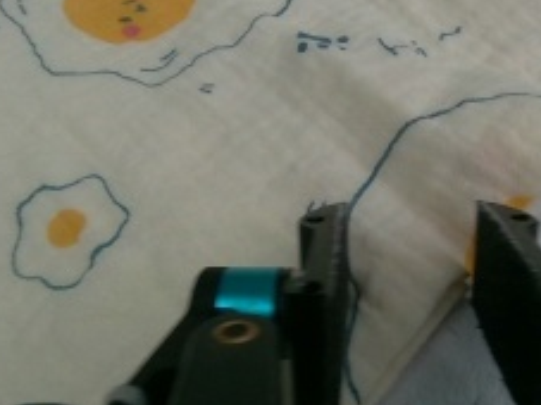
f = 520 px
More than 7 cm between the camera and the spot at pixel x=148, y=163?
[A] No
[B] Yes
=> B
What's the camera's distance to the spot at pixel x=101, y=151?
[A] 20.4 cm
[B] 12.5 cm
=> B
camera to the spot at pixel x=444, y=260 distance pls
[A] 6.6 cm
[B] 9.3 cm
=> B
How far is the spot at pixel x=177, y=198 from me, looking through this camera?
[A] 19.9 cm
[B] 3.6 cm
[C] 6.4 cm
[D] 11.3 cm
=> D
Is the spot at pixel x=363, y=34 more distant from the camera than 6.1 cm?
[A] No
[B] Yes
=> B
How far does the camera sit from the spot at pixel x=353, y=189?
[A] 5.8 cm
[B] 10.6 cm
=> B
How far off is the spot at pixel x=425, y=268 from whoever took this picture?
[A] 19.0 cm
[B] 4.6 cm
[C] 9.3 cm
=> C
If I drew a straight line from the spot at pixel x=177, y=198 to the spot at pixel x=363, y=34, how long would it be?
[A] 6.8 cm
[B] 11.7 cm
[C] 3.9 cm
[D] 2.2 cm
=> A
